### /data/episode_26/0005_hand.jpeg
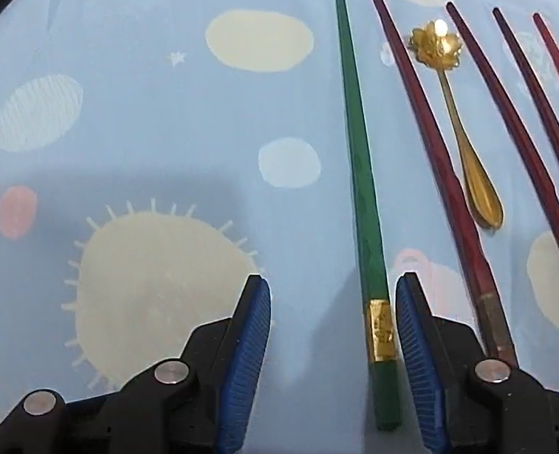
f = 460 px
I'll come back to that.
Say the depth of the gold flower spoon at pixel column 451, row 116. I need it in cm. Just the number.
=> 18.5
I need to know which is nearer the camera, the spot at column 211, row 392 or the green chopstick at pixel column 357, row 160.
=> spot at column 211, row 392
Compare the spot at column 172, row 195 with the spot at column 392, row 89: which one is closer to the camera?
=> spot at column 172, row 195
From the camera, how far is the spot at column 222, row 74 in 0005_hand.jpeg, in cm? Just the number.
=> 19.2
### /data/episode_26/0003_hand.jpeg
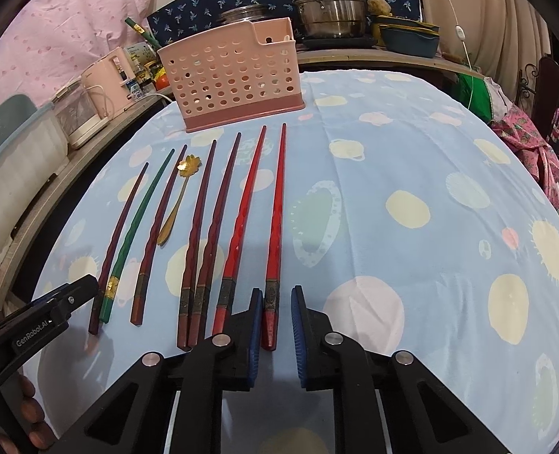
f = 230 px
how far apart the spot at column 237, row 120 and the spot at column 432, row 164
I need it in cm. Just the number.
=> 25.3
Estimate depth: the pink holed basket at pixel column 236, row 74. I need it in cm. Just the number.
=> 25.5
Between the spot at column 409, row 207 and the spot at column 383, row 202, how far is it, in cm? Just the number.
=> 2.0
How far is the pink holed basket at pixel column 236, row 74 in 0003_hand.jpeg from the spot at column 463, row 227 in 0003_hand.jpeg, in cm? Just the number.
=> 30.4
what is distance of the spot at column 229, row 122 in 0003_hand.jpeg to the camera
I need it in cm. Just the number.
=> 30.3
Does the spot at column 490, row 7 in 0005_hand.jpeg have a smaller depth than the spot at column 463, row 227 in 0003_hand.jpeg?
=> no
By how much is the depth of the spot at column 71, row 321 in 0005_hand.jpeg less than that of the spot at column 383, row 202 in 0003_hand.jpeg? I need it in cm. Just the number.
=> 2.2
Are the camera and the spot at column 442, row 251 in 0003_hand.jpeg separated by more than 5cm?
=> yes
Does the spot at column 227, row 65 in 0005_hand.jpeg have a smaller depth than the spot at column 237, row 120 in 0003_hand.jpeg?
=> yes
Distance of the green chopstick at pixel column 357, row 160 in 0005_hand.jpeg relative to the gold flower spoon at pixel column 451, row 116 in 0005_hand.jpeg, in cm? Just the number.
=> 5.4
